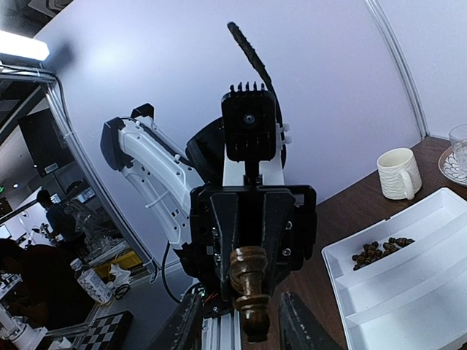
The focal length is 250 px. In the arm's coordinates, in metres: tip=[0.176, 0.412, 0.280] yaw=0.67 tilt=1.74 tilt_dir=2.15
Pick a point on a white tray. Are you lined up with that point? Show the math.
White tray: pixel (404, 302)
Going straight down, the gripper lands at: (241, 305)
Error right in the image ≈ 0.130 m
Error up in the image ≈ 0.135 m
Image right, in the arm's axes = (cos(yaw), sin(yaw)) = (cos(0.67), sin(0.67)) = (0.784, 0.621)
Image up, in the arm's axes = (-sin(yaw), cos(yaw)) = (-0.621, 0.784)
Move = error right * image right + error up * image up = 0.130 * (0.784, 0.621) + 0.135 * (-0.621, 0.784) = (0.018, 0.187) m
Goal = tip + move = (0.176, 0.412) + (0.018, 0.187) = (0.194, 0.599) m
Distance to move = sqrt(0.018^2 + 0.187^2) = 0.188 m
Lined up (within 0.02 m)? 0.188 >= 0.02, so no
